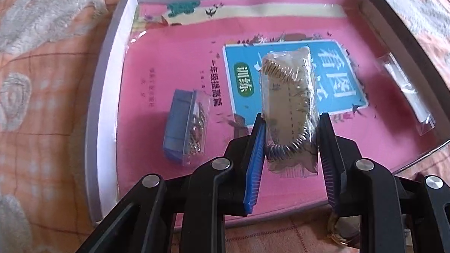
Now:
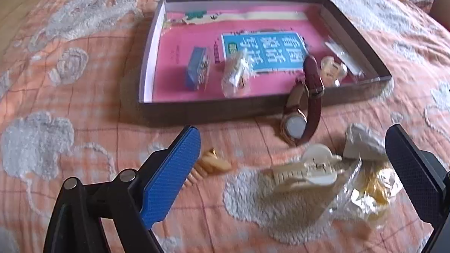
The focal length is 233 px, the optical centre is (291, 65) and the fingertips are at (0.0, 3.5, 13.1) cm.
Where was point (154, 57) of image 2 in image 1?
[115, 93]
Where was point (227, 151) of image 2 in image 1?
out of view
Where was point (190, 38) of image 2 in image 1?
[174, 53]
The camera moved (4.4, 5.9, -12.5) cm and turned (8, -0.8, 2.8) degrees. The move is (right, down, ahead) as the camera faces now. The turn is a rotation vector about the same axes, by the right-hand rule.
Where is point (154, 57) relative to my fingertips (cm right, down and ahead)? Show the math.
Match in image 1: (115, 93)
Lens distortion: too large to triangulate
Depth by eye ≈ 26.0 cm
Right of the camera ≈ -17.4 cm
Down from the camera ≈ -1.0 cm
Offset = (right, down, depth) - fingertips = (-17.4, -1.0, 26.0) - (0.0, 3.5, 13.1) = (-17.4, -4.5, 12.9) cm
Between the fingers? no
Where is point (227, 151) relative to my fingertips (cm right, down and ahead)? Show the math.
Match in image 1: out of view, so can't triangulate
Depth by eye ≈ 20.5 cm
Right of the camera ≈ -6.0 cm
Down from the camera ≈ 8.2 cm
Offset = (right, down, depth) - fingertips = (-6.0, 8.2, 20.5) - (0.0, 3.5, 13.1) = (-6.0, 4.7, 7.4) cm
Between the fingers? no
